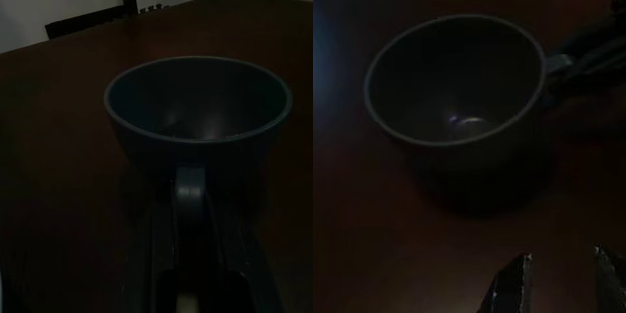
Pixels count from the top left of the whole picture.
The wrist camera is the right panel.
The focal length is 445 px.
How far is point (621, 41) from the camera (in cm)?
25.1
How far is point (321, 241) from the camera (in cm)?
25.6
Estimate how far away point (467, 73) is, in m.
0.274
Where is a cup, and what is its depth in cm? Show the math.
Position in the image: (456, 85)
Edges: (434, 169), (470, 14)
Span in the image = sqrt((470 - 434)^2 + (169 - 14)^2) = 159 px
True span ≈ 9.2 cm
Distance = focal length * true span / span in the image = 445 * 9.2 / 159 = 25.7 cm
